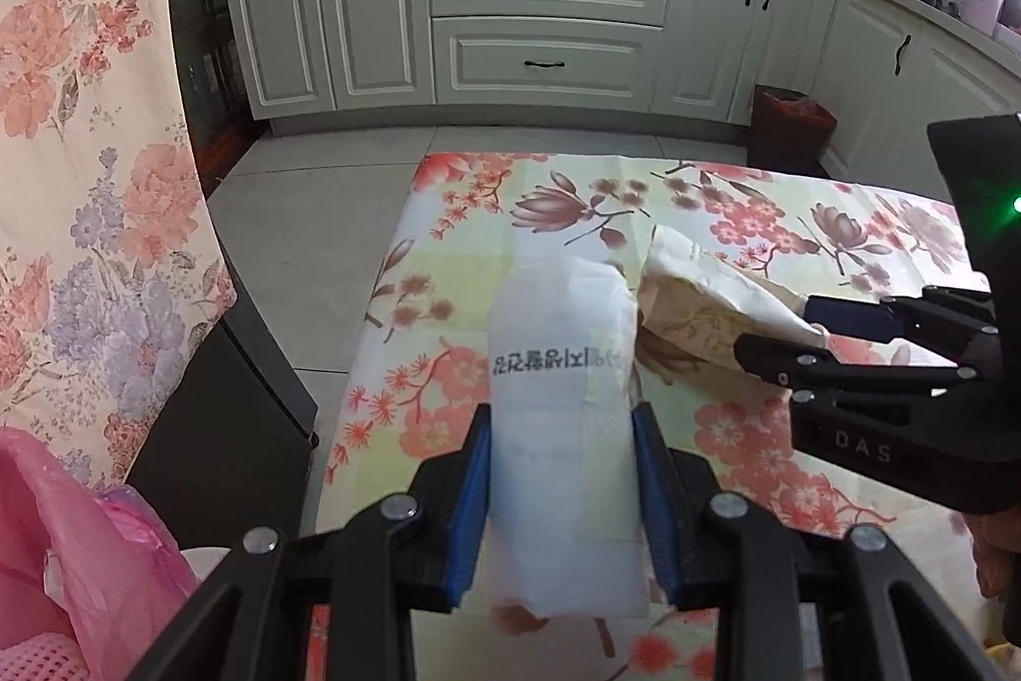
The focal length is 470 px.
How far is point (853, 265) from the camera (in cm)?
28.9
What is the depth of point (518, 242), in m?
0.28
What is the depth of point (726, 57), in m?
1.37
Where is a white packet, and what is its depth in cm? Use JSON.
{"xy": [564, 549], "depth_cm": 9.5}
